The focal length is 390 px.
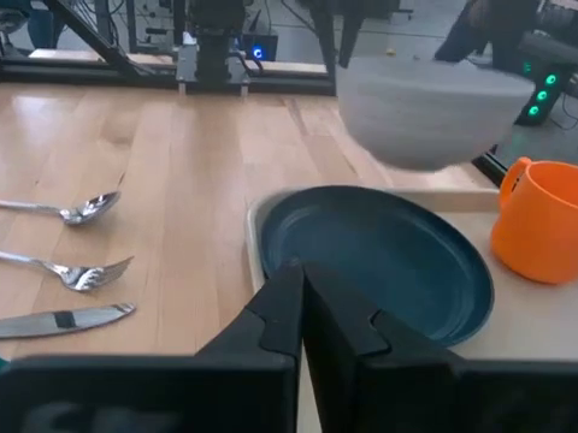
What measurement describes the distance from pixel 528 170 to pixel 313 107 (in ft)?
1.250

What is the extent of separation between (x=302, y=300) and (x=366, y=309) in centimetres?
1.6

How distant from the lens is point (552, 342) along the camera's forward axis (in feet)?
1.094

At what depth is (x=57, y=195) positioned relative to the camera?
0.394 meters

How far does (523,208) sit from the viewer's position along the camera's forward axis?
373 millimetres

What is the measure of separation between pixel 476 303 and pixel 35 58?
759 millimetres

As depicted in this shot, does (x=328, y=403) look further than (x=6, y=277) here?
No

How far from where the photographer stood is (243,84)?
0.675 metres

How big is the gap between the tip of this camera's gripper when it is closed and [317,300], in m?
0.027

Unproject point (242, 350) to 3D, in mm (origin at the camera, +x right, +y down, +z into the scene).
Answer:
(-7, 21, 59)

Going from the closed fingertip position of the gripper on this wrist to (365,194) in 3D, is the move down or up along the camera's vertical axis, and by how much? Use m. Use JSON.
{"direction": "up", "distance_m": 0.042}

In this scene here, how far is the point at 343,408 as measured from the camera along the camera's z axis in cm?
6.9

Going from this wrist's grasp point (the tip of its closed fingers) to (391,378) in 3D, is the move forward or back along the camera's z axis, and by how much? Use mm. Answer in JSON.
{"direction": "back", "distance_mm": 58}

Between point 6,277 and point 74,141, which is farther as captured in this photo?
point 74,141

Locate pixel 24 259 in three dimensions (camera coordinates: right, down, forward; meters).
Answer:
(-0.225, 0.036, 0.314)

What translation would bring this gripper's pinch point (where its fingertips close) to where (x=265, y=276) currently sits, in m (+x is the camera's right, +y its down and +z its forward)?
(-0.022, 0.030, 0.210)

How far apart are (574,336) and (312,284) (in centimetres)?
35.5

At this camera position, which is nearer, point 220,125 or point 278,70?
point 220,125

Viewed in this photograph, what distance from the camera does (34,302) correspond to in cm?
28.5

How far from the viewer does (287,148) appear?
543 millimetres

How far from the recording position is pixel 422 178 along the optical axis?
20.74 inches

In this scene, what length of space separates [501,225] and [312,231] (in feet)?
0.623

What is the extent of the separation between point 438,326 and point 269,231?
15.9 cm

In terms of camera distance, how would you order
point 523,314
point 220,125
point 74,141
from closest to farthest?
point 523,314 → point 74,141 → point 220,125

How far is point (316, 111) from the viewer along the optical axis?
2.182 feet

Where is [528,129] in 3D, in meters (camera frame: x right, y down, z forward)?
(1.823, -0.669, 3.111)

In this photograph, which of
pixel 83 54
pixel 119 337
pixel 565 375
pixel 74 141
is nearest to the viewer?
pixel 565 375
